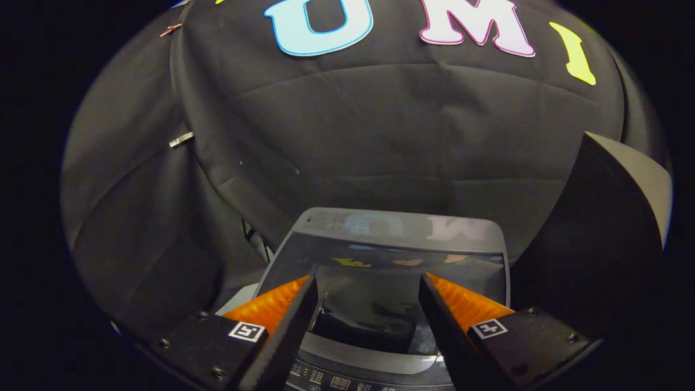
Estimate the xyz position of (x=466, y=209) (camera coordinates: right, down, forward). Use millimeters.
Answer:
(395, 53, 625)

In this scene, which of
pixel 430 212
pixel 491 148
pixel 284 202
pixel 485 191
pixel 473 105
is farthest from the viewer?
pixel 284 202

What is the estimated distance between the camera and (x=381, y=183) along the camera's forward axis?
2.127 ft

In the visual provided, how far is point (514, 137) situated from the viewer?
1.464 feet

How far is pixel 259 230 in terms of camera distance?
94.1cm

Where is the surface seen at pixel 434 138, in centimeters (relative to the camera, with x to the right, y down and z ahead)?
(23.3, -18.2, 52.2)

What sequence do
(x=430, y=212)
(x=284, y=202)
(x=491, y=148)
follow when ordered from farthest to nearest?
(x=284, y=202) → (x=430, y=212) → (x=491, y=148)

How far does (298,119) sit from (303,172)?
202mm

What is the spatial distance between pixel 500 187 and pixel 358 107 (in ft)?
1.699

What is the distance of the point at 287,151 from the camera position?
64.6cm

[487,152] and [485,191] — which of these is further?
[485,191]

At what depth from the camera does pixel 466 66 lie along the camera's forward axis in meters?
0.375

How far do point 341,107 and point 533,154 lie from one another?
1.982ft

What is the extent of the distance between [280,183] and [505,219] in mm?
840

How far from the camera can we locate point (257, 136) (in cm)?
63.5

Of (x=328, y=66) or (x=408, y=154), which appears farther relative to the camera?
(x=408, y=154)

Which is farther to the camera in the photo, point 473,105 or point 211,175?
point 211,175

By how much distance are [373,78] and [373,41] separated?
0.123 metres

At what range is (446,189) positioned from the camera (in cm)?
60.1

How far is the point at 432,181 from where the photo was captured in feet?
1.968

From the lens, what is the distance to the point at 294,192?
29.83 inches

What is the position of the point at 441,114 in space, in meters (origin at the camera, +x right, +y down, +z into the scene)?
(0.240, -0.248, 0.477)

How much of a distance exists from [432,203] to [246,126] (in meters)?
0.685
